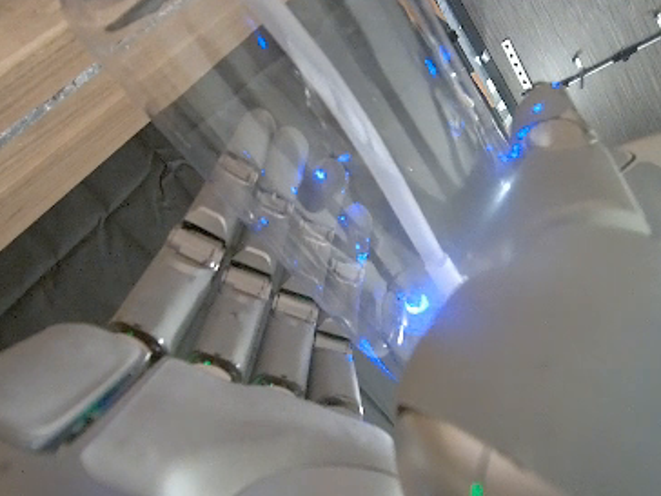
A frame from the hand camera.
**Question:** Could you estimate how far point 111,158 is from the camera? Use mm.
**Answer:** roughly 553 millimetres

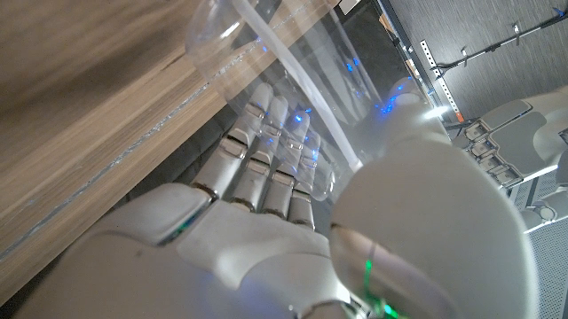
**Question:** Could you estimate how far point 155,64 is from the camera? Use mm.
**Answer:** roughly 163 millimetres

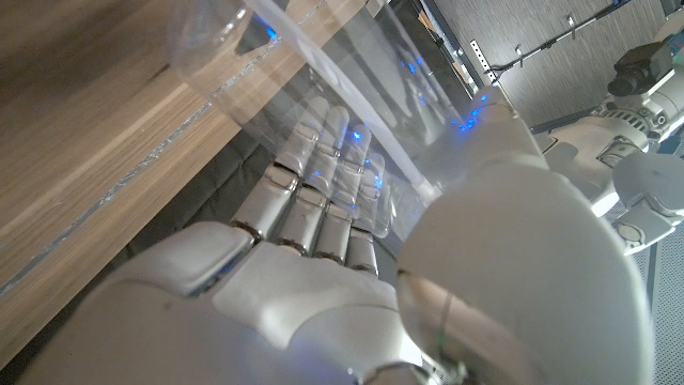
**Question:** Could you estimate how far point 243,182 is from the camera? Use mm.
**Answer:** roughly 564 millimetres

